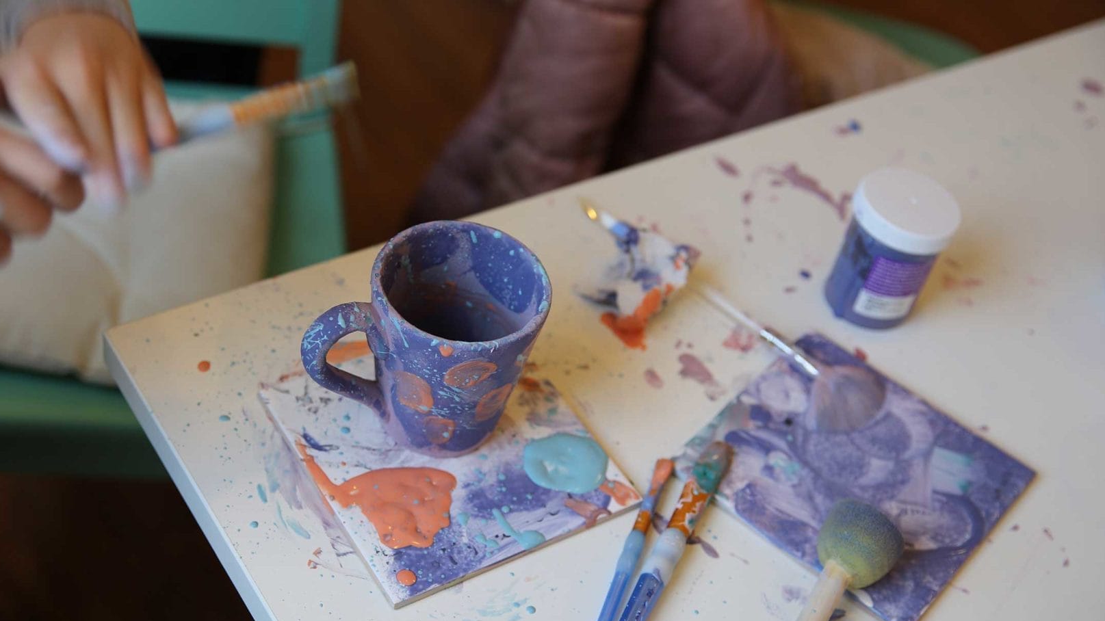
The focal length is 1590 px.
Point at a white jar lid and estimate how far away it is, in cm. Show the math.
Pixel: (906, 210)
Opposite edges: (856, 189), (955, 230)
Apparent span = √((955 - 856)² + (230 - 189)²) = 107 px
Real span ≈ 5.4 cm
Depth = focal length · real span / apparent span = 1590 · 5.4 / 107 = 80.2 cm
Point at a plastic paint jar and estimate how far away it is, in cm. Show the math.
Pixel: (889, 246)
Opposite edges: (854, 322), (924, 175)
Apparent span = √((924 - 854)² + (322 - 175)²) = 163 px
Real span ≈ 8.3 cm
Depth = focal length · real span / apparent span = 1590 · 8.3 / 163 = 81.0 cm
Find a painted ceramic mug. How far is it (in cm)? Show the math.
Pixel: (438, 334)
Opposite edges: (378, 413), (511, 239)
Apparent span = √((511 - 378)² + (413 - 239)²) = 219 px
Real span ≈ 9.8 cm
Depth = focal length · real span / apparent span = 1590 · 9.8 / 219 = 71.2 cm
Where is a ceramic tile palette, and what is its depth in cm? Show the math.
Pixel: (447, 490)
Opposite edges: (287, 443), (636, 503)
Apparent span = √((636 - 287)² + (503 - 443)²) = 354 px
Real span ≈ 16.2 cm
Depth = focal length · real span / apparent span = 1590 · 16.2 / 354 = 72.8 cm
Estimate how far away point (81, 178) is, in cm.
65.3
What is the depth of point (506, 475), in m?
0.74
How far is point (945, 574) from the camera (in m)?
0.73
